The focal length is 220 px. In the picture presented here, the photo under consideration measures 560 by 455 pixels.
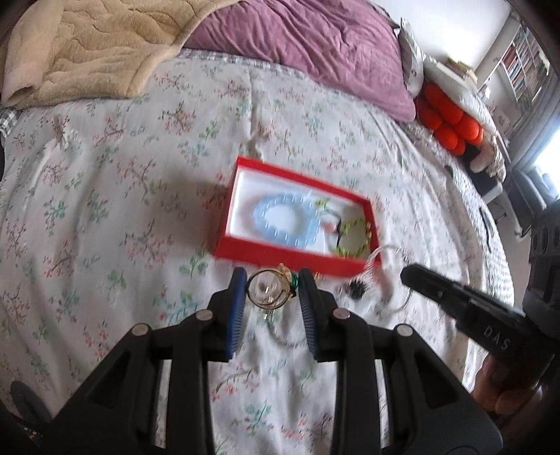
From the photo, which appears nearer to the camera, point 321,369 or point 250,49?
point 321,369

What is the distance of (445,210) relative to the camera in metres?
0.449

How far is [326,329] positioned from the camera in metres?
0.075

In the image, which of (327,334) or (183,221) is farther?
(183,221)

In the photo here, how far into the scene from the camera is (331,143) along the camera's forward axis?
1.204ft

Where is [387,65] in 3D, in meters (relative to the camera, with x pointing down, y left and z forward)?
(-0.547, -0.411, 0.527)

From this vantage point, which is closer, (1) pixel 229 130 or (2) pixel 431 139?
(1) pixel 229 130

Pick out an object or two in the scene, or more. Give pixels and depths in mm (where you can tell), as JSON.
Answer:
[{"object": "green bead bracelet", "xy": [354, 236]}, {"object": "light blue bead bracelet", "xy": [285, 224]}, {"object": "red jewelry box", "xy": [280, 253], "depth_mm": 197}, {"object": "orange cushion", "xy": [451, 120]}]

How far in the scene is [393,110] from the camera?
59.8 cm

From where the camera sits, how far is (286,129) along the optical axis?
0.333m

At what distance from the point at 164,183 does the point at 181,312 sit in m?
0.145

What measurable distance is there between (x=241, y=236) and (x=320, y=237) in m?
0.089

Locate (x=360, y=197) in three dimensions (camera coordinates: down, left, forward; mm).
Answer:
(-31, -117, 264)

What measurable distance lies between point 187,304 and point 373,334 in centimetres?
16.4

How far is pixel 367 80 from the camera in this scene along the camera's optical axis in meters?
0.523

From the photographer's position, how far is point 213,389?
146mm

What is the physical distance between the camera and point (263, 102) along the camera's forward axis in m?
0.321

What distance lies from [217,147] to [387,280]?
313 millimetres
